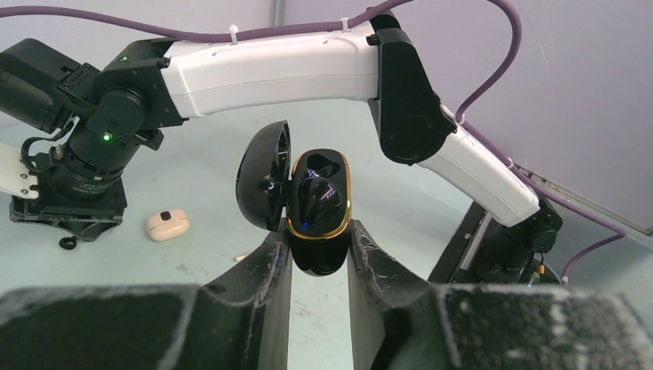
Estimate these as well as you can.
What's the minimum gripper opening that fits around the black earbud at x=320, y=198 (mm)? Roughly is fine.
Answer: 14mm
